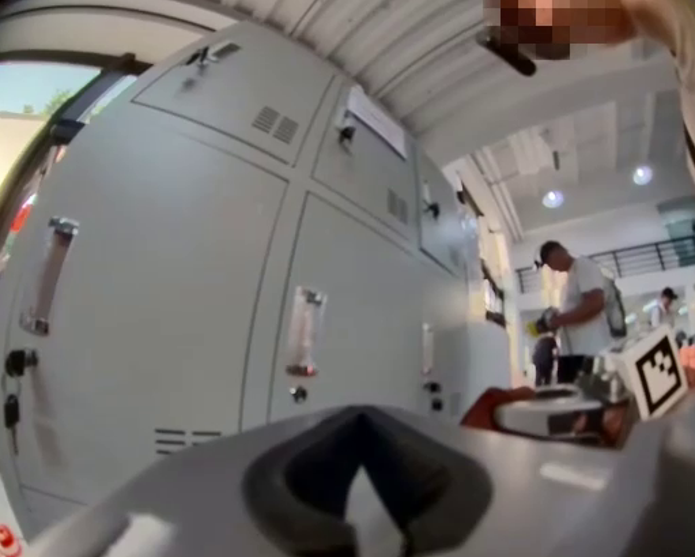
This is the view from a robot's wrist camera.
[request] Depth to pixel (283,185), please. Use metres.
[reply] around 0.278 metres
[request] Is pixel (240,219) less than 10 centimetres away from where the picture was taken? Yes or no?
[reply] no
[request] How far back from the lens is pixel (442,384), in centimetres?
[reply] around 42.9 centimetres
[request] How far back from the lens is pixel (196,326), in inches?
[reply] around 6.9 inches
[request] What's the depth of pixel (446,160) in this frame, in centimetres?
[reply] around 152.8 centimetres
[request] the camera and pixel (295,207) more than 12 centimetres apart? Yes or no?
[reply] yes
